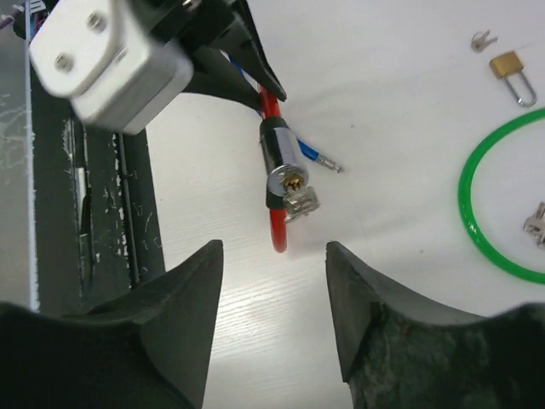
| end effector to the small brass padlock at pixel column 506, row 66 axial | 31.4 centimetres |
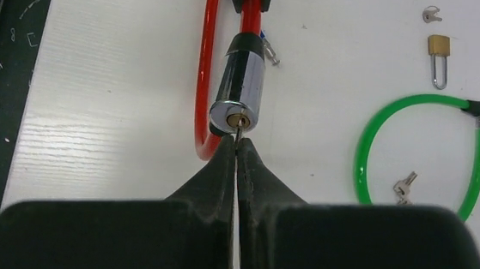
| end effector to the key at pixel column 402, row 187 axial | 10.4 centimetres |
